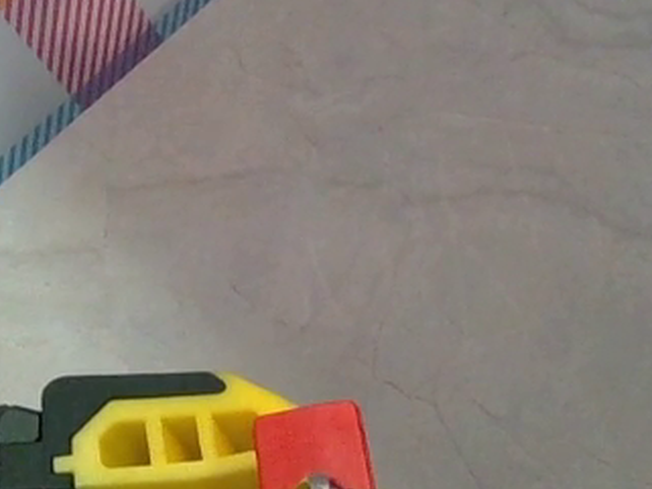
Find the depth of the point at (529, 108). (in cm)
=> Somewhere near 42.6 centimeters.
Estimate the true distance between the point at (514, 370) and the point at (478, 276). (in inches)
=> Around 2.1 inches, point to point.
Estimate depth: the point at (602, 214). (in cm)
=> About 37.3 centimeters from the camera.
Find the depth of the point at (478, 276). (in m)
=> The depth is 0.379 meters.
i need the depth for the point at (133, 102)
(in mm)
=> It's about 566 millimeters away.
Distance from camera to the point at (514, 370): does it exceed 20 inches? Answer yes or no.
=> no
